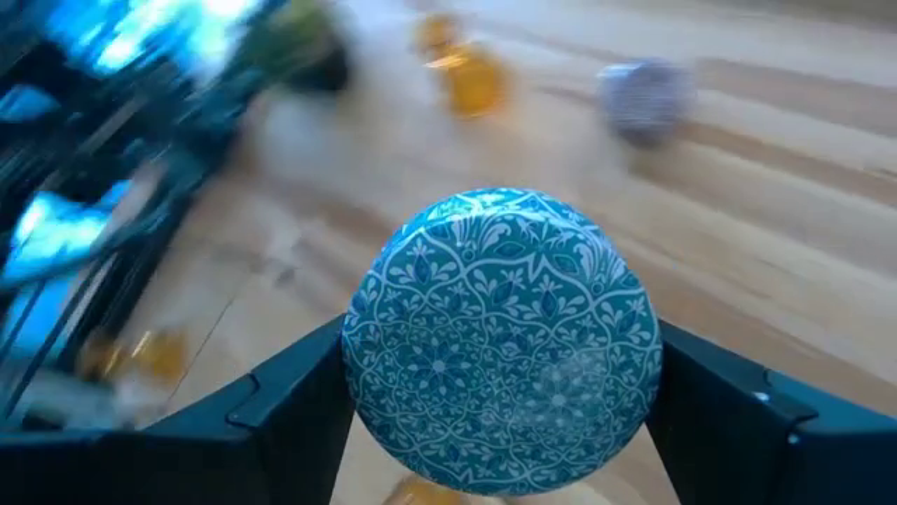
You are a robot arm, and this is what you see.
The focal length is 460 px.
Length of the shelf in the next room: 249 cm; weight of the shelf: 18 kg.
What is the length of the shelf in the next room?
The shelf in the next room is 249 cm long.
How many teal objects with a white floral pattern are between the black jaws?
There is one teal object with a white floral pattern between the jaws.
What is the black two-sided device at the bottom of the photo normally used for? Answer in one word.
Gripping
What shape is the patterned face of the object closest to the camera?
Round, like a circle
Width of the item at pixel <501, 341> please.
approximately 0.059 meters
